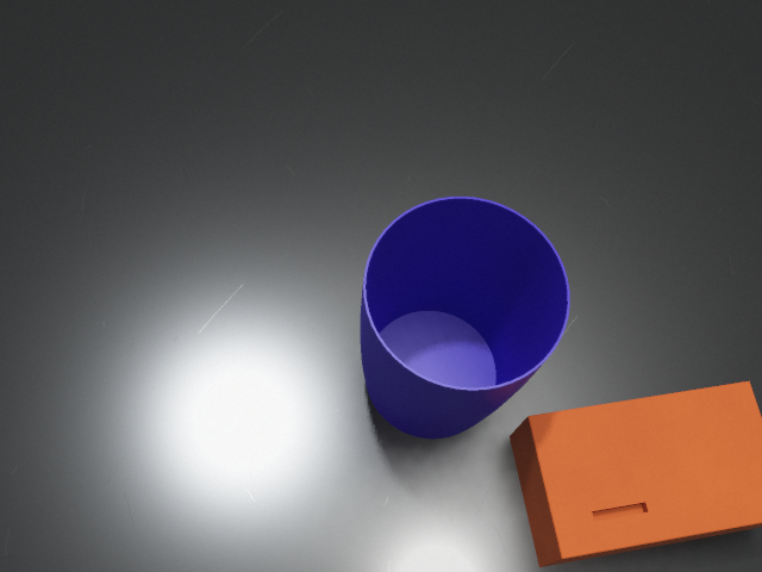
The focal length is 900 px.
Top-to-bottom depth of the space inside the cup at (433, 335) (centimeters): 13.8 centimetres
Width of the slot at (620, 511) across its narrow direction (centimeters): 0.5 centimetres
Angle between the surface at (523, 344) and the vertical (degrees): 4°
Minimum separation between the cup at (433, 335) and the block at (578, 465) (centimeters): 1.5 centimetres
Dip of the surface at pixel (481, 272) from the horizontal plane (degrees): 86°
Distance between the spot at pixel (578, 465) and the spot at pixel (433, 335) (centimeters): 12.5 centimetres
